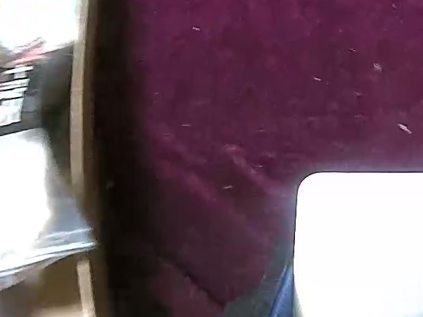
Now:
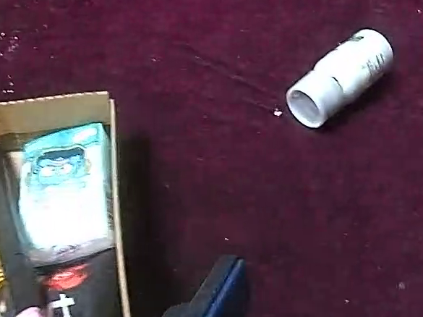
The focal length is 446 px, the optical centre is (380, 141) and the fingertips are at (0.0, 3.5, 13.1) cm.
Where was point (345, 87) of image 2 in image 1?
out of view
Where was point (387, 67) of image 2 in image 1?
out of view
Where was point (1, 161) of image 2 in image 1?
out of view
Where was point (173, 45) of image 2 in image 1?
out of view
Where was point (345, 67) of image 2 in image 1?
out of view
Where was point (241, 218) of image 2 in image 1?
[210, 13]
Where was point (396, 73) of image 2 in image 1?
out of view
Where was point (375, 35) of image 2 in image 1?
out of view
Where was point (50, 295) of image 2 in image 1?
[5, 68]
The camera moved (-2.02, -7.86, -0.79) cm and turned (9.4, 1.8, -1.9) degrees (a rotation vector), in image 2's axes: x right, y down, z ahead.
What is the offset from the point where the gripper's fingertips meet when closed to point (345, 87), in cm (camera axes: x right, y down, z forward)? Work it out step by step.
Same point in image 1: out of view, so can't triangulate
Depth ≈ 27.7 cm
Right of the camera = (x - centre x) · depth / focal length = (345 - 380) · 27.7 / 446 = -2.2 cm
Down from the camera = (y - centre y) · depth / focal length = (87 - 141) · 27.7 / 446 = -3.4 cm
Offset = (right, down, depth) - fingertips = (-2.2, -3.4, 27.7) - (0.0, 3.5, 13.1) = (-2.2, -6.9, 14.6) cm
If I closed now, would that point be between the fingertips? no
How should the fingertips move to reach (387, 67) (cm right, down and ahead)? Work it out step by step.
Same point in image 1: out of view, so can't triangulate
Depth ≈ 30.6 cm
Right of the camera = (x - centre x) · depth / focal length = (387 - 380) · 30.6 / 446 = 0.5 cm
Down from the camera = (y - centre y) · depth / focal length = (67 - 141) · 30.6 / 446 = -5.1 cm
Offset = (right, down, depth) - fingertips = (0.5, -5.1, 30.6) - (0.0, 3.5, 13.1) = (0.5, -8.6, 17.5) cm
If I closed now, would that point be between the fingertips? no
